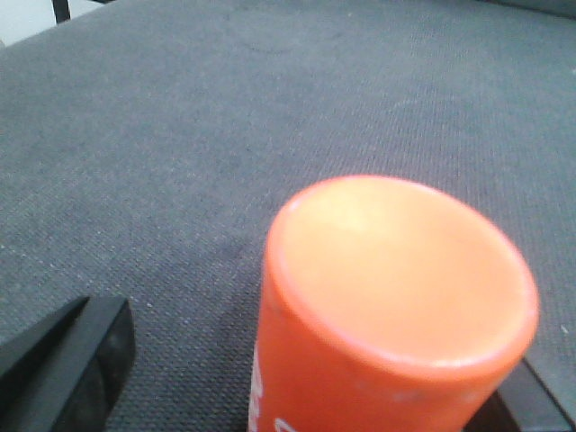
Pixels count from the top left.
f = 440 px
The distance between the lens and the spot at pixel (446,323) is 6.3 centimeters.
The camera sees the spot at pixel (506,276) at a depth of 7.1 centimeters.
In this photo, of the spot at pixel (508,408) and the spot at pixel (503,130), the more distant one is the spot at pixel (503,130).
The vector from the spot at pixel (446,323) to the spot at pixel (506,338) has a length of 0.8 centimeters.
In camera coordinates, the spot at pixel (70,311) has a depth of 8.9 centimeters.
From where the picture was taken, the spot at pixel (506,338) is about 6.2 centimeters away.
